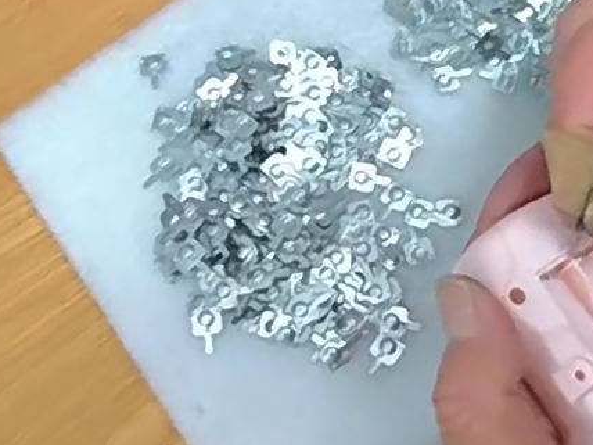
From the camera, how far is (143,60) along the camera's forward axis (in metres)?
0.314

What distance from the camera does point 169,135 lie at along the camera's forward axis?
0.302 metres

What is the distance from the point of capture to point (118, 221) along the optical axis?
296 mm

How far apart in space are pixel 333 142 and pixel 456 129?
0.045 m

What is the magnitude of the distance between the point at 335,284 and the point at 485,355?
0.299 feet

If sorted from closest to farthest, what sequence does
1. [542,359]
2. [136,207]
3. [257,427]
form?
[542,359] < [257,427] < [136,207]

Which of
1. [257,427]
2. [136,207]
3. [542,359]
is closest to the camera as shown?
[542,359]

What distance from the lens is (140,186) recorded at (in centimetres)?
29.9

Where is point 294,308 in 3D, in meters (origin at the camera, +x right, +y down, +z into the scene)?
(0.000, 0.028, 0.273)

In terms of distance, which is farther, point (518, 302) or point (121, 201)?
point (121, 201)

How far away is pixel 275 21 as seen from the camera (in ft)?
1.024

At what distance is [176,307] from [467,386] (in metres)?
0.125

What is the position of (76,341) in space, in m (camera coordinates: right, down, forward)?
(-0.074, 0.040, 0.300)

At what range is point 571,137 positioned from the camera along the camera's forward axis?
0.628 feet

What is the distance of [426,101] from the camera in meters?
0.292

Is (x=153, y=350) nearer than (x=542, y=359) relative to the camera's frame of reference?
No

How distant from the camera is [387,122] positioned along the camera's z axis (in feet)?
0.956

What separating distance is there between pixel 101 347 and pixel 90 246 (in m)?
0.035

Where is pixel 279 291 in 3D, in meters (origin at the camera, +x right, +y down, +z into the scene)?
(-0.005, 0.022, 0.275)

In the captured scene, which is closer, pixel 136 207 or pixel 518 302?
pixel 518 302

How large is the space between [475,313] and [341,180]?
104 mm

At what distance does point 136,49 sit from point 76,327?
4.07 inches

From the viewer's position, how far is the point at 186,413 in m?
0.275
